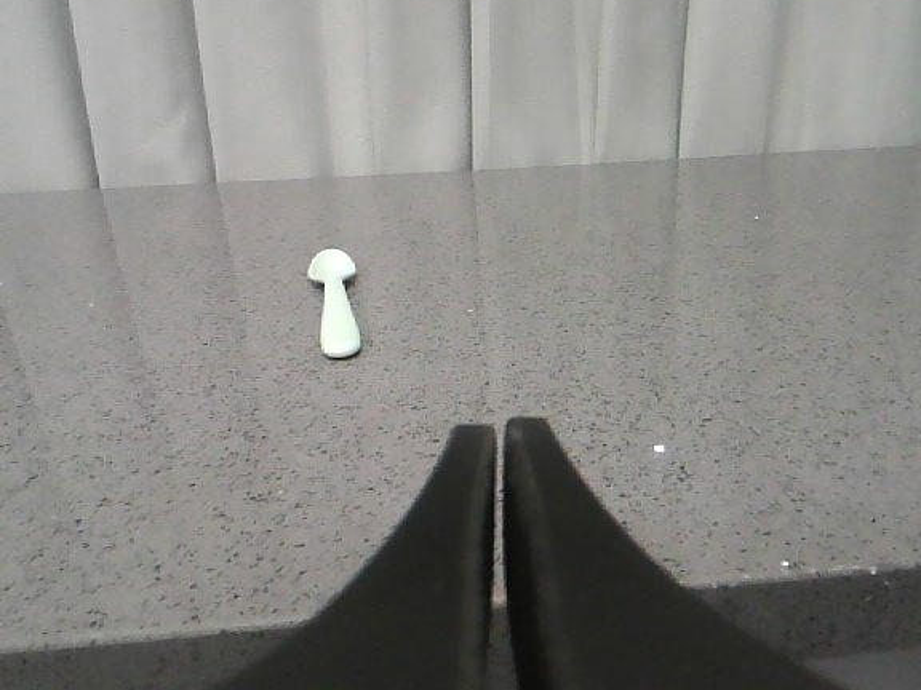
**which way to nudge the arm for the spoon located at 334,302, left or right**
left

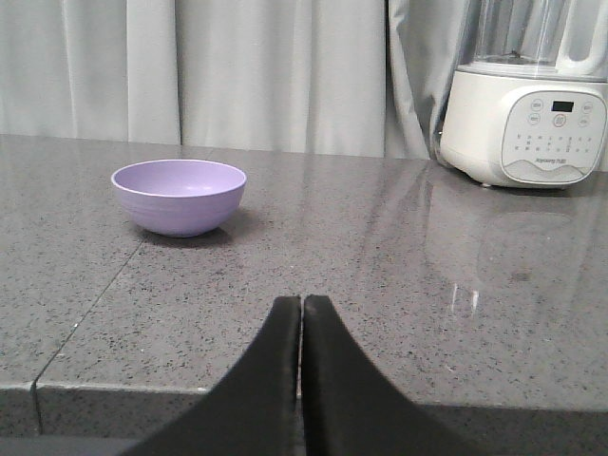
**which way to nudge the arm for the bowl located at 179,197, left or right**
left

